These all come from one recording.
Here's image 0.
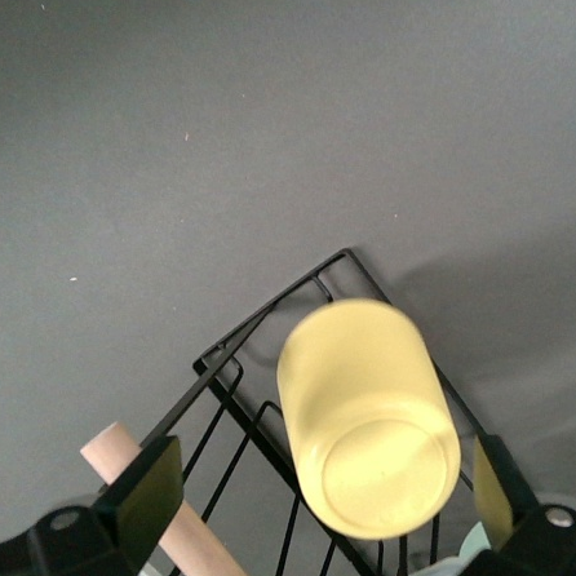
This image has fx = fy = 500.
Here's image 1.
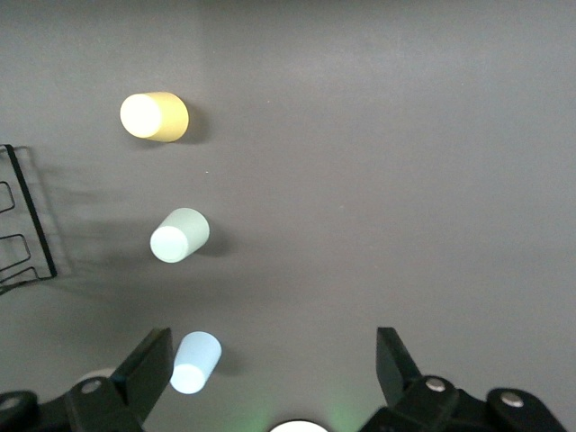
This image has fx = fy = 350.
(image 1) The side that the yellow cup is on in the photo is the left.
